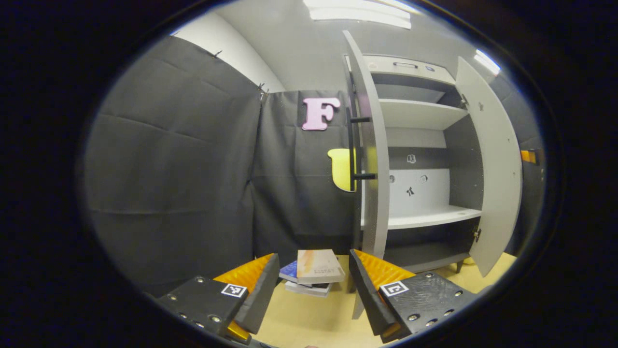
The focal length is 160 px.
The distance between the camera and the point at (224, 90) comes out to 75.6 centimetres.
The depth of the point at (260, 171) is 103.1 centimetres.
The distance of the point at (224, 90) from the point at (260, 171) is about 70.2 centimetres.
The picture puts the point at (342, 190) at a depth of 94.5 centimetres.
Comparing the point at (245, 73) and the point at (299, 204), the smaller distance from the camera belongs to the point at (299, 204).
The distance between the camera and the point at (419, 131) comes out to 60.2 centimetres.
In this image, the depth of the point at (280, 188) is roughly 100.2 centimetres.
